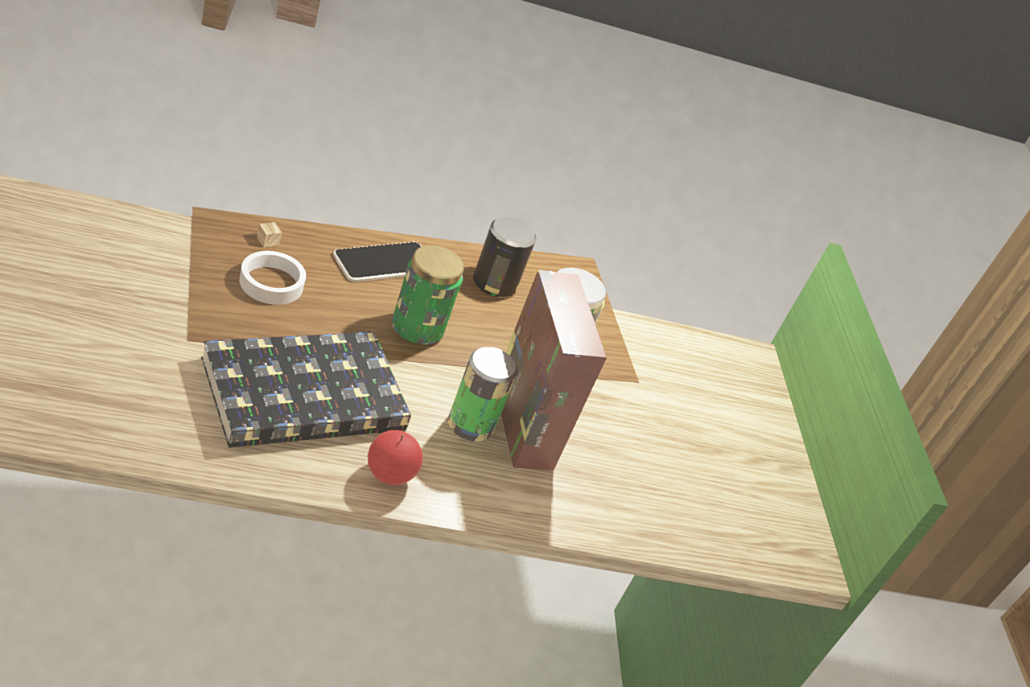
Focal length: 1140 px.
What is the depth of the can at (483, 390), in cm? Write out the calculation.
Real size ≈ 13.3 cm
Edge pixels: (465, 439), (499, 349)
Size in pixels = √((499 - 465)² + (439 - 349)²) = 96 px
Distance = focal length × real size / size in pixels = 1140 × 13.3 / 96 = 157.9 cm
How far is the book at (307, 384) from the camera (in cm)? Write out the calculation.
Real size ≈ 24.3 cm
Edge pixels: (212, 394), (394, 376)
Size in pixels = √((394 - 212)² + (394 - 376)²) = 183 px
Distance = focal length × real size / size in pixels = 1140 × 24.3 / 183 = 151.4 cm
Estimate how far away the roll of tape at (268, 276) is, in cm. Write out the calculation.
Real size ≈ 9.1 cm
Edge pixels: (240, 270), (303, 284)
Size in pixels = √((303 - 240)² + (284 - 270)²) = 65 px
Distance = focal length × real size / size in pixels = 1140 × 9.1 / 65 = 159.6 cm
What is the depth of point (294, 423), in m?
1.443
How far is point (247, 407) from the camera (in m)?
1.440
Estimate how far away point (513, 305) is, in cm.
180.6
